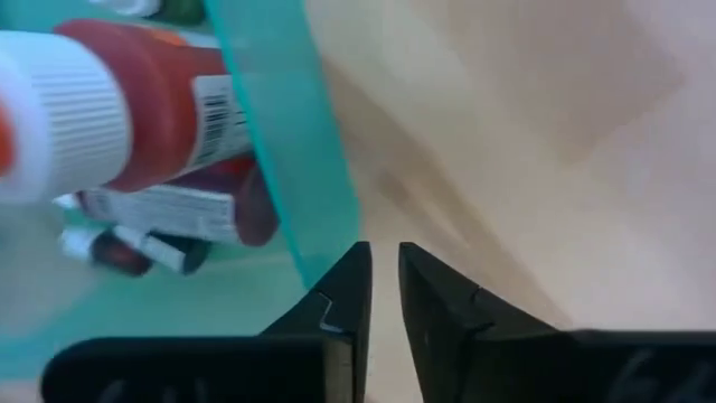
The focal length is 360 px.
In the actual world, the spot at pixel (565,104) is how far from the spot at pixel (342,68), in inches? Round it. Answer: 3in
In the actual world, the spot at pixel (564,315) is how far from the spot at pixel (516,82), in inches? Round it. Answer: 4in
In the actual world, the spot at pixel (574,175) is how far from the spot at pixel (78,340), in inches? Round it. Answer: 12in
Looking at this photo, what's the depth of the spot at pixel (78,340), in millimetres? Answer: 238mm
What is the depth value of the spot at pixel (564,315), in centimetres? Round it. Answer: 14cm
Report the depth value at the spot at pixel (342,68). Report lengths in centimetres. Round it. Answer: 14cm
